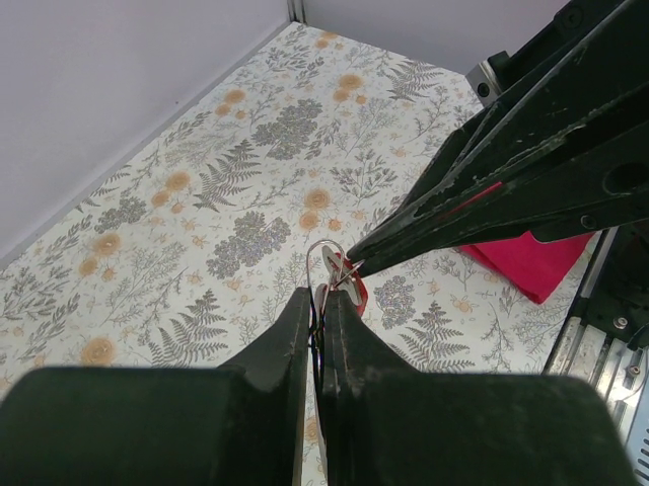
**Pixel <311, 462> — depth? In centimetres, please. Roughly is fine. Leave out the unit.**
42

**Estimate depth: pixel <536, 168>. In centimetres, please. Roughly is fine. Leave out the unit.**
11

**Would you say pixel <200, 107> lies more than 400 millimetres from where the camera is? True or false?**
true

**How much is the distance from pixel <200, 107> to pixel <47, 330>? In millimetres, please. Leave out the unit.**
454

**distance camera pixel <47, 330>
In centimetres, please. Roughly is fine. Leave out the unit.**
53

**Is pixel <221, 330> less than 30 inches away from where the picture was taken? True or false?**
true

